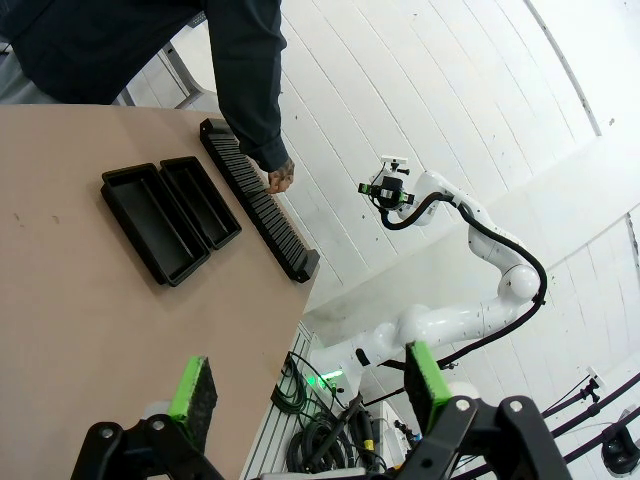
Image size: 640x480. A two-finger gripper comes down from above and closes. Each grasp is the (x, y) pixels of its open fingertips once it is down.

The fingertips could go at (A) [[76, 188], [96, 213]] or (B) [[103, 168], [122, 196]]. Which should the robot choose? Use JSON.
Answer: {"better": "B", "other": "misses"}

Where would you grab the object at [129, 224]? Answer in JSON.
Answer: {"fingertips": [[104, 170], [122, 193]]}

